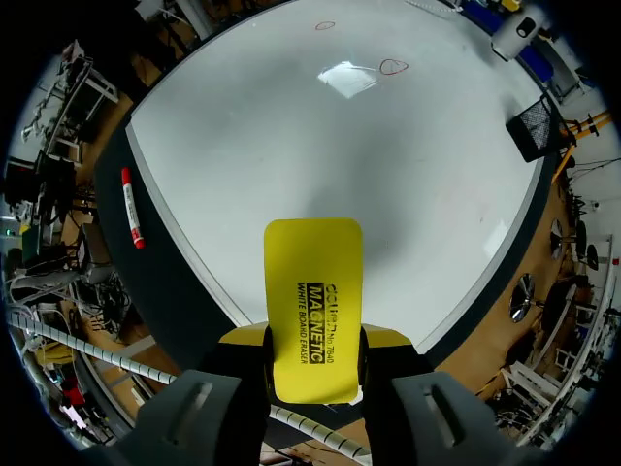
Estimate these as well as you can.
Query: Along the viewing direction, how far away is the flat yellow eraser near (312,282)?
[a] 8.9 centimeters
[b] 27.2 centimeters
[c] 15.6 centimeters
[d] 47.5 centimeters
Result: a
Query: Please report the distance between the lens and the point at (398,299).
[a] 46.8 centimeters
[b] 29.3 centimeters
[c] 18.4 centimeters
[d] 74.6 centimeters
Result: c
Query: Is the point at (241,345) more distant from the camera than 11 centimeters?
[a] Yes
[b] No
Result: b
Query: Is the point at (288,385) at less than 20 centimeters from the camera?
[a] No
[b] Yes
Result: b
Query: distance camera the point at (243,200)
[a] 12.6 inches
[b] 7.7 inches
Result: b
